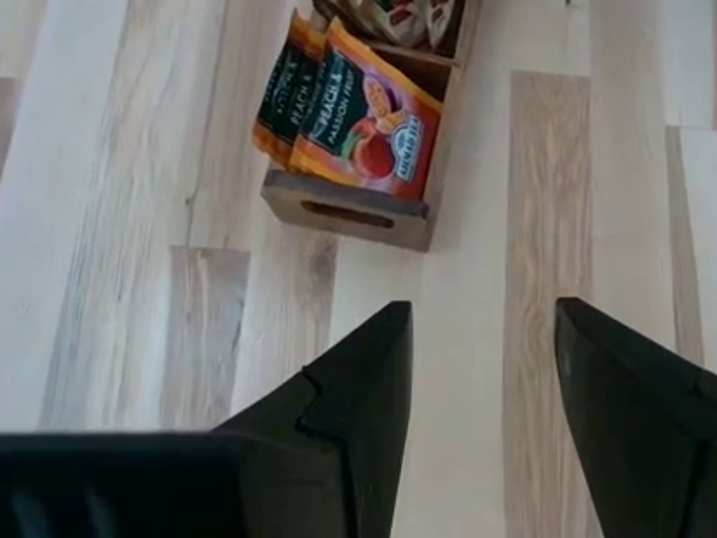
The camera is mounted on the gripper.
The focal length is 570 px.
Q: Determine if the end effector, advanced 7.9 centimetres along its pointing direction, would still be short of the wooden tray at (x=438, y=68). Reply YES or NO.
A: YES.
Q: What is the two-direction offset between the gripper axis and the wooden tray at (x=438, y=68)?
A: 1.0 centimetres to the left; 3.5 centimetres up.
